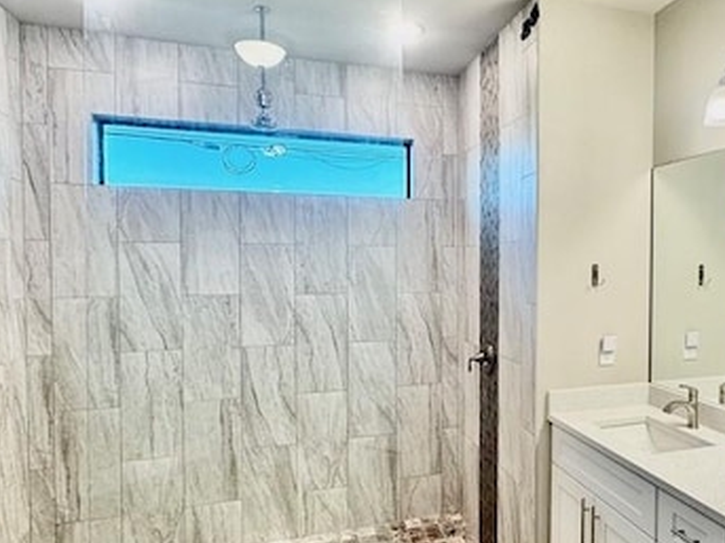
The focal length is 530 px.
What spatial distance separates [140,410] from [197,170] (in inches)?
50.4

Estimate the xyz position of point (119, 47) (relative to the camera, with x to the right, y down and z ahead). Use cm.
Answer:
(-114, -111, 302)

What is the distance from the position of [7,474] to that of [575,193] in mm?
2853

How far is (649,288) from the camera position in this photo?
2272mm

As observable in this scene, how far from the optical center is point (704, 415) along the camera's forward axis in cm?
196

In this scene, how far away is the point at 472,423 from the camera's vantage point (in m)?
3.05

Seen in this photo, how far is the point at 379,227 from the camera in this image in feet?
10.5

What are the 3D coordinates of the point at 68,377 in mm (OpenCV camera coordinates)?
(-1378, 528, 3033)

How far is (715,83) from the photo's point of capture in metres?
1.92

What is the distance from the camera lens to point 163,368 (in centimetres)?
308

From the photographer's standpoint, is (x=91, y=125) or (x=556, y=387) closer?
(x=556, y=387)

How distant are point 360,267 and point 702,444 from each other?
2.02 metres

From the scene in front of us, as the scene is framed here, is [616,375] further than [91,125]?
No

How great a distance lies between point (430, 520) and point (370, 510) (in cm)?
36

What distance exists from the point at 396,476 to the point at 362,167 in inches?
72.7

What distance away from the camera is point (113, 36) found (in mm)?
2997

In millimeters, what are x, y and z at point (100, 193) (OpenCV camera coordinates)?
(-1233, -384, 3035)

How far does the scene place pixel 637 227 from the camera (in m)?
2.26

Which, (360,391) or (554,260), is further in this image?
(360,391)

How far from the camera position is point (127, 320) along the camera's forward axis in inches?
120

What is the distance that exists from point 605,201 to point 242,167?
192 centimetres
